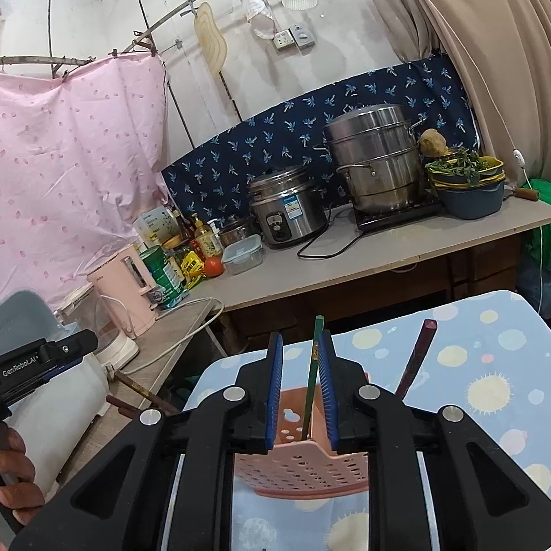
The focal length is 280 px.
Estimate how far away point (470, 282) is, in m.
0.75
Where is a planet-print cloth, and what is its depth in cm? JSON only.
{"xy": [494, 360], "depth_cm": 30.9}
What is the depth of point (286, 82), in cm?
103.5
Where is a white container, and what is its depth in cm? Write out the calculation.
Location: (244, 254)
Edge pixels: (223, 263), (261, 247)
Apparent size = sqrt((261 - 223)^2 + (263 - 247)^2) = 41 px
Actual size ≈ 14.2 cm
Distance = focal length * actual size / apparent size = 280 * 14.2 / 41 = 97.0 cm
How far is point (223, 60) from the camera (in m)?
0.79
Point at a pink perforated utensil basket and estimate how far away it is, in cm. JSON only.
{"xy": [298, 470], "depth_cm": 21.2}
